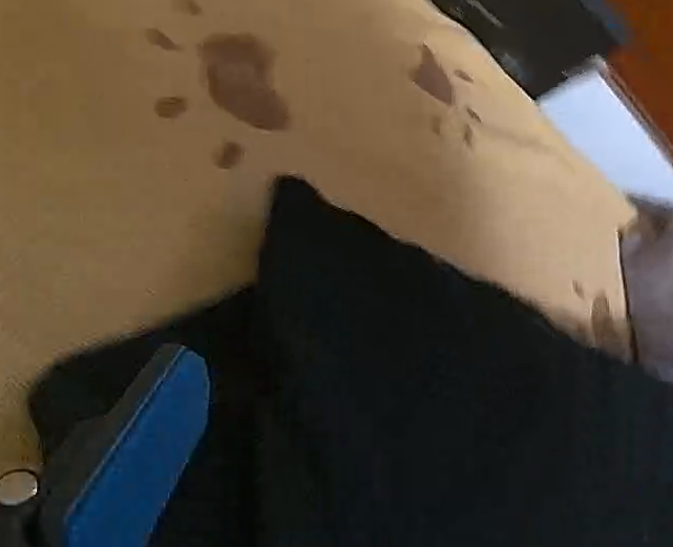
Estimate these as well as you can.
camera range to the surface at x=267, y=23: 9.6in.
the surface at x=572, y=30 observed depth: 13.5in.
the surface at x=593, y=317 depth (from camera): 13.8in.
